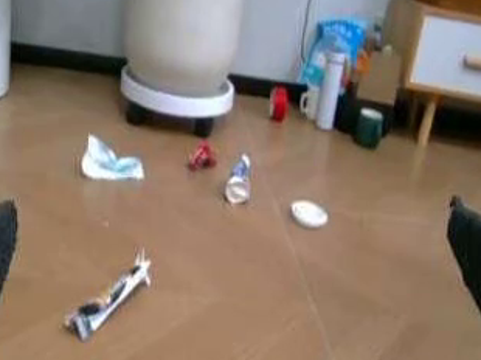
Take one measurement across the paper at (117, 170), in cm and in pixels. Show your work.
Real size ~ 14.6 cm
Endpoints: (85, 154), (136, 179)
Size in pixels = sqrt((136 - 85)**2 + (179 - 154)**2) = 57 px
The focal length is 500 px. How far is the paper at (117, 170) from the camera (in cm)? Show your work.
Distance from the camera = focal length * real size / size in pixels = 500 * 14.6 / 57 = 128.1 cm
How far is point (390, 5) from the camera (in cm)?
200.3
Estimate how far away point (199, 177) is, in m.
1.42
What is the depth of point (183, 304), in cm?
95.8
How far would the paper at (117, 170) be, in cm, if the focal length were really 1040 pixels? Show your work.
Distance from the camera = focal length * real size / size in pixels = 1040 * 14.6 / 57 = 266.4 cm
